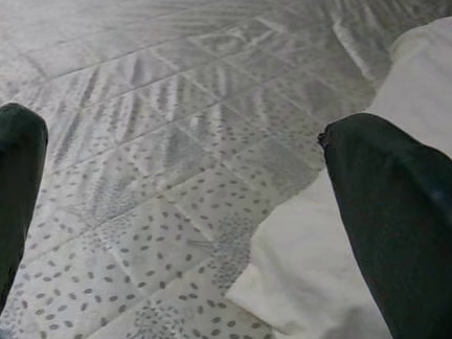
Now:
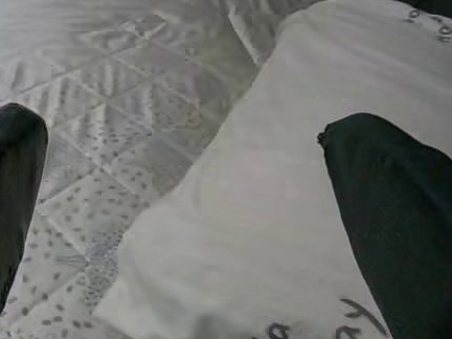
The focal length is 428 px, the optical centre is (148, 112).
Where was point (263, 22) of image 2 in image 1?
[370, 36]
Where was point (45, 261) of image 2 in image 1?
[177, 242]
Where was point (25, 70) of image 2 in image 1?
[143, 66]
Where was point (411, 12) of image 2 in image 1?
out of view
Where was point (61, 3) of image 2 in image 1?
[170, 6]
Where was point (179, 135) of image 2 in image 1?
[294, 139]
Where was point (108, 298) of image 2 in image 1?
[240, 283]
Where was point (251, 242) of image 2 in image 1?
hidden
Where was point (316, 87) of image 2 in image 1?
out of view
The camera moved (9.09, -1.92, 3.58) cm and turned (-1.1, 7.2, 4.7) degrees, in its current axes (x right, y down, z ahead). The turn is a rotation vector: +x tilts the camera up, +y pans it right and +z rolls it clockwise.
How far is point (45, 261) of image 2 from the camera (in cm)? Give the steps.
Match in image 1: (177, 242)
Lens distortion: small
Without the rotation = (177, 242) rotated by (1.1, -7.2, -4.7) degrees = (133, 232)
Disparity in x = 133 - 45 = 88 px
Pixels from centre = 133 - 148 = -15 px
Depth = (focal length * move right - pixels from centre * move ahead) / disparity = (428 * 9.09 - (-15) * 3.58) / 88 = (3890.52 - (-53.7)) / 88 = 3944.22 / 88 = 44.8 cm
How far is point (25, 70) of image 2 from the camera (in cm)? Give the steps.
Match in image 1: (143, 66)
Lens distortion: small
Without the rotation = (143, 66) rotated by (1.1, -7.2, -4.7) degrees = (85, 60)
Disparity in x = 85 - 25 = 60 px
Pixels from centre = 85 - 148 = -63 px
Depth = (focal length * move right - pixels from centre * move ahead) / disparity = (428 * 9.09 - (-63) * 3.58) / 60 = (3890.52 - (-225.54)) / 60 = 4116.06 / 60 = 68.6 cm
